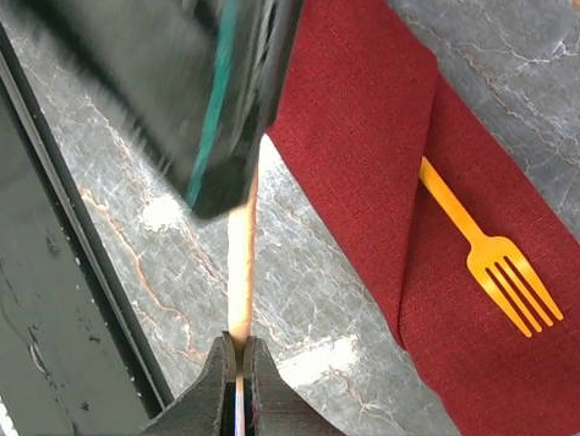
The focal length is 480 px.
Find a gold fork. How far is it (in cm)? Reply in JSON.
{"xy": [496, 265], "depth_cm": 22.7}
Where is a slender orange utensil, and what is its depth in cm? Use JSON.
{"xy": [241, 260], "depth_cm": 13.6}
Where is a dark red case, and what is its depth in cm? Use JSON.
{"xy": [373, 150], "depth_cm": 23.5}
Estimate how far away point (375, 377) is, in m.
0.28
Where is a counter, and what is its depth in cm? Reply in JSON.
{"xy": [545, 63], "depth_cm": 23.5}
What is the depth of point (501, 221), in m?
0.23
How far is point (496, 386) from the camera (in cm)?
22.9
